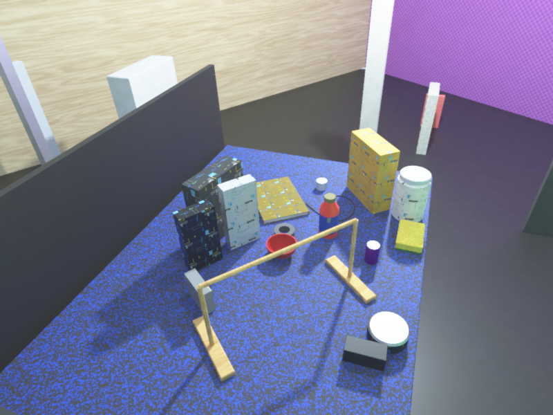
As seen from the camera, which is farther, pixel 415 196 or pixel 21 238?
pixel 415 196

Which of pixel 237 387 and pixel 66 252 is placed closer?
pixel 237 387

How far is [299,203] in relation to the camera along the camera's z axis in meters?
1.188

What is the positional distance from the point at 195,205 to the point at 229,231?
0.132 metres

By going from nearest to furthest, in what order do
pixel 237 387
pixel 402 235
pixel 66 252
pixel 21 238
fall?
pixel 237 387
pixel 21 238
pixel 66 252
pixel 402 235

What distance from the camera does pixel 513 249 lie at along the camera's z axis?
2.267 m

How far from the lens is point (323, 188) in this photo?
1.258 m

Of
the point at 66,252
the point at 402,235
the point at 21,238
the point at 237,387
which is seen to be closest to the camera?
the point at 237,387

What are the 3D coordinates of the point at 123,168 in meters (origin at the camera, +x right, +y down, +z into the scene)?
(-0.412, -0.105, 1.035)

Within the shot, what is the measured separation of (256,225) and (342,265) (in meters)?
0.254

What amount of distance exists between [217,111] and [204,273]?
71.9 cm

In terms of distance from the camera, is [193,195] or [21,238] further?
[193,195]

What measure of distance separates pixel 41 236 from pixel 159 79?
1.785 m

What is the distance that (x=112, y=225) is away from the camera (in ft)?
3.397

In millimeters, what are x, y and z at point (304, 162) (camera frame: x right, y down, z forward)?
(103, -167, 1416)

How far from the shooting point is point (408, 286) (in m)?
0.923

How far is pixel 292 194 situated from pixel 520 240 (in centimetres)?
181.6

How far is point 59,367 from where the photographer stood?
0.784 meters

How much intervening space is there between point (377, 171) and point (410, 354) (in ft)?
1.615

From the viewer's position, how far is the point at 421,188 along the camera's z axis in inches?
40.65

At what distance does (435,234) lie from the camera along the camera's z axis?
2399 millimetres

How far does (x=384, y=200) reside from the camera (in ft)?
3.733

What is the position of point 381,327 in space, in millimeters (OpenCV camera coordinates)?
(216, 248, 793)
